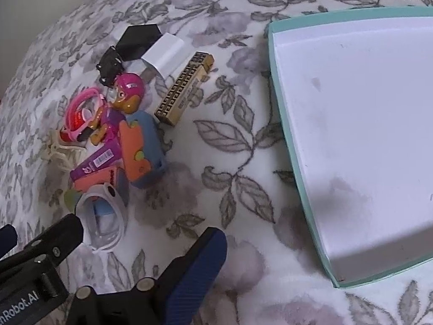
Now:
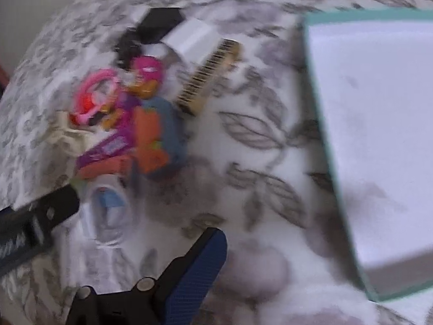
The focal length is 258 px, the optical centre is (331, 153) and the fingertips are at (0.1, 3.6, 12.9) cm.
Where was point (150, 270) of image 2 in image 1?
[141, 270]
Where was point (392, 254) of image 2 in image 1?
[358, 244]
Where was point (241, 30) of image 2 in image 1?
[214, 42]
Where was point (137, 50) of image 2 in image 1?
[119, 68]
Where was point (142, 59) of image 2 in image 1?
[123, 76]
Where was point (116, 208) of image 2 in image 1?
[108, 215]
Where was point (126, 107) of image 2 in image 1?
[112, 122]
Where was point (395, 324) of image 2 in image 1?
[367, 312]
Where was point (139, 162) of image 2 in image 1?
[126, 172]
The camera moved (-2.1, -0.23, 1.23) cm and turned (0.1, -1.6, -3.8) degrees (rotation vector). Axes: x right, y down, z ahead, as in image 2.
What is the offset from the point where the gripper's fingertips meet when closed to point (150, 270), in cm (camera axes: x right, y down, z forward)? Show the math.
Match in image 1: (141, 270)
Lens distortion: too large to triangulate
Depth ≈ 14.5 cm
Right of the camera ≈ -13.7 cm
Down from the camera ≈ 8.8 cm
From the fingertips = (right, down, depth) - fingertips = (-13.7, 8.8, 14.5) - (0.1, 3.6, 12.9) = (-13.8, 5.2, 1.6) cm
Between the fingers? no
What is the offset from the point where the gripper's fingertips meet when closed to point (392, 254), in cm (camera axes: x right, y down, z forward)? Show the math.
Match in image 1: (358, 244)
Lens distortion: too large to triangulate
Depth ≈ 16.0 cm
Right of the camera ≈ 4.1 cm
Down from the camera ≈ 6.7 cm
From the fingertips = (right, down, depth) - fingertips = (4.1, 6.7, 16.0) - (0.1, 3.6, 12.9) = (4.0, 3.1, 3.1) cm
Between the fingers? no
